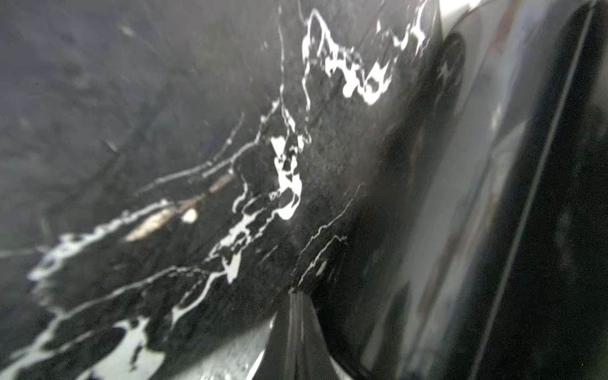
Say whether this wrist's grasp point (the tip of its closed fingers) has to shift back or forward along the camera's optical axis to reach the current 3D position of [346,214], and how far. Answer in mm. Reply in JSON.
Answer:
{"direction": "forward", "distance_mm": 18}

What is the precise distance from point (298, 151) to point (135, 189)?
51 mm

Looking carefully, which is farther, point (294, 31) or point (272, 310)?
point (272, 310)

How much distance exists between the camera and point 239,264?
0.074 metres

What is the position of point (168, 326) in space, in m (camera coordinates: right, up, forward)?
(-0.037, -0.038, 0.062)

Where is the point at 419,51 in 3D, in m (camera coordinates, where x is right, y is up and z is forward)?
(0.075, 0.077, 0.129)

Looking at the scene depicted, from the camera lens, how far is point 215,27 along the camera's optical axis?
0.053 m

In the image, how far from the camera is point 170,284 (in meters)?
0.060

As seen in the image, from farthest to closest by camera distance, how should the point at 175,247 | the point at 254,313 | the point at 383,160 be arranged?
the point at 383,160
the point at 254,313
the point at 175,247

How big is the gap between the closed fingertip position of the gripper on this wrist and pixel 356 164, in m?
0.070

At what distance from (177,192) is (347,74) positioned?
0.078 meters

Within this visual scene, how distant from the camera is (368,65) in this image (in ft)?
0.323

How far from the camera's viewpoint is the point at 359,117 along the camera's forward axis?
0.102 m

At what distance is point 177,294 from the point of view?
0.202 feet

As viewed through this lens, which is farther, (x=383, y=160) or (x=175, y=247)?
(x=383, y=160)

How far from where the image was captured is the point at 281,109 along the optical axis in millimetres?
72

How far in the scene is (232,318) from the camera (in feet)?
0.254

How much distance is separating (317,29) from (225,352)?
114 mm

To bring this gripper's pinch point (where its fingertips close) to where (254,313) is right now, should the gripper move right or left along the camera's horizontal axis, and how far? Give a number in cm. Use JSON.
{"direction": "left", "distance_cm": 1.7}

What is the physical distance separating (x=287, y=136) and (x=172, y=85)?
0.121 feet

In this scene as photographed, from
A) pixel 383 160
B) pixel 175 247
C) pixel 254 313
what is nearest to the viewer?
pixel 175 247

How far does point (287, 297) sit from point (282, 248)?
0.065 ft

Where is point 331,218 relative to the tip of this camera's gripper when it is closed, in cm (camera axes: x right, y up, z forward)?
(1.7, 3.6, 1.0)

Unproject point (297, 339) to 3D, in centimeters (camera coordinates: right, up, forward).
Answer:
(0.0, -4.6, 6.8)

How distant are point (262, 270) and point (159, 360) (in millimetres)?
38

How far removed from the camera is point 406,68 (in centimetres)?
12.2
